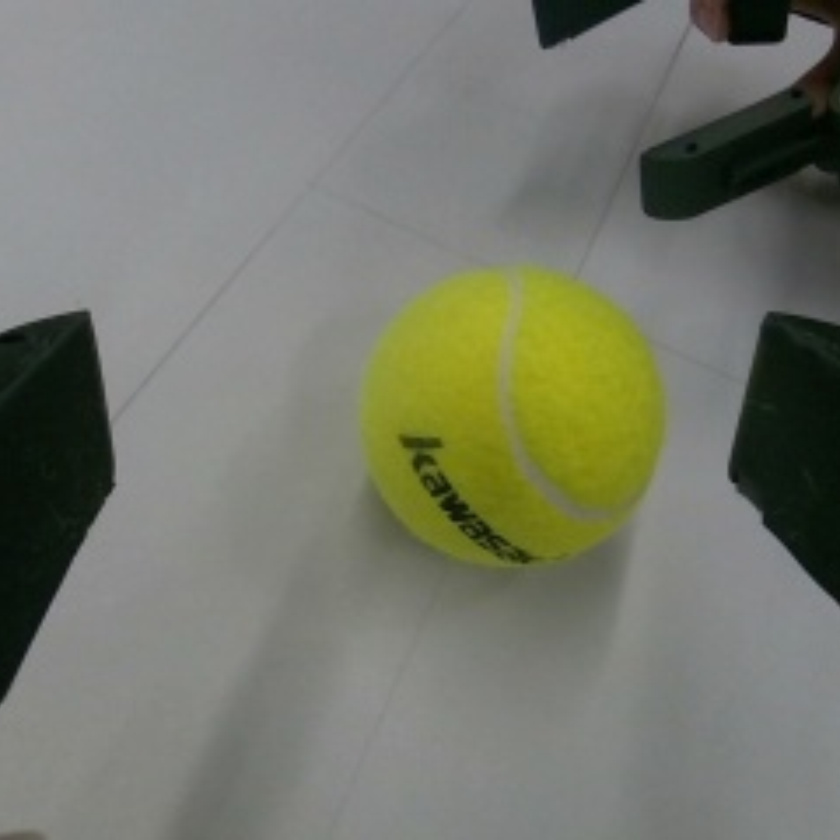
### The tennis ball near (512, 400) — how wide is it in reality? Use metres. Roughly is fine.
0.06 metres

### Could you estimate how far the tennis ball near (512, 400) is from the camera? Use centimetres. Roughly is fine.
14 centimetres

